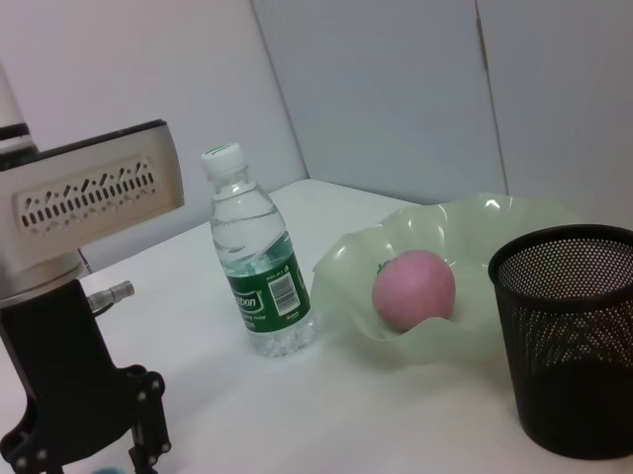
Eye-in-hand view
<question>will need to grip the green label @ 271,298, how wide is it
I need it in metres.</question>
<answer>0.055 metres, roughly.</answer>
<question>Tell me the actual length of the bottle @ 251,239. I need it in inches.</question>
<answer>Approximately 7.0 inches.</answer>
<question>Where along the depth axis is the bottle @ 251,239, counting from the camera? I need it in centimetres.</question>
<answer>45.9 centimetres.</answer>
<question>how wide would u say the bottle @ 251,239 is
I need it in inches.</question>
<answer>Something like 2.2 inches.</answer>
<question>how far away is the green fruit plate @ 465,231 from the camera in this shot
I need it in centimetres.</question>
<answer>The camera is 54.4 centimetres from the green fruit plate @ 465,231.</answer>
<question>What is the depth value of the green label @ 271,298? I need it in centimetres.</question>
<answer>The camera is 47.3 centimetres from the green label @ 271,298.</answer>
